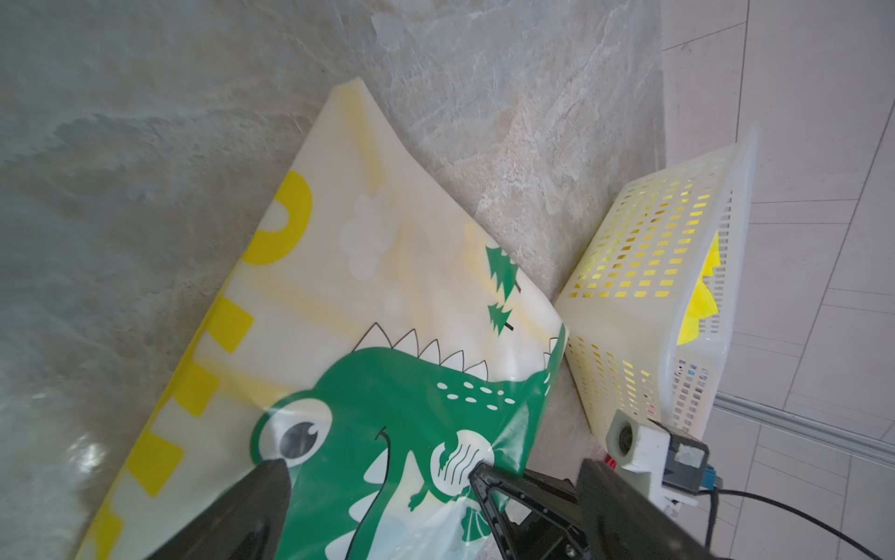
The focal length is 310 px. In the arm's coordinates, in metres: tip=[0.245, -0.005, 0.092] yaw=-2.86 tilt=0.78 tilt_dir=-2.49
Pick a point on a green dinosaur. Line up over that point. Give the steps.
Green dinosaur: pixel (396, 405)
Where the gripper would land: (342, 385)
Error right in the picture ≈ 0.026 m
Error up in the picture ≈ -0.018 m
Picture right, in the arm's axes = (cos(yaw), sin(yaw)) = (cos(-2.86), sin(-2.86)) = (-0.961, -0.278)
Picture up, in the arm's axes = (-sin(yaw), cos(yaw)) = (0.278, -0.961)
Move = error right × picture right + error up × picture up = 0.026 × (-0.961, -0.278) + (-0.018) × (0.278, -0.961) = (-0.030, 0.010) m
Target = tip + move = (0.245, -0.005) + (-0.030, 0.010) = (0.215, 0.005) m
Distance to move = √((-0.030)² + 0.010²) = 0.032 m
Lined up before the move (within 0.02 m)? 0.032 ≥ 0.02, so no
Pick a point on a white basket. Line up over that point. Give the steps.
White basket: pixel (623, 302)
Where the gripper would land: (342, 385)
Error right in the picture ≈ 0.198 m
Error up in the picture ≈ 0.010 m
Picture right, in the arm's axes = (cos(yaw), sin(yaw)) = (cos(-2.86), sin(-2.86)) = (-0.961, -0.278)
Picture up, in the arm's axes = (-sin(yaw), cos(yaw)) = (0.278, -0.961)
Move = error right × picture right + error up × picture up = 0.198 × (-0.961, -0.278) + 0.010 × (0.278, -0.961) = (-0.187, -0.065) m
Target = tip + move = (0.245, -0.005) + (-0.187, -0.065) = (0.058, -0.070) m
Distance to move = √((-0.187)² + (-0.065)²) = 0.198 m
Lined up before the move (within 0.02 m)? 0.198 ≥ 0.02, so no
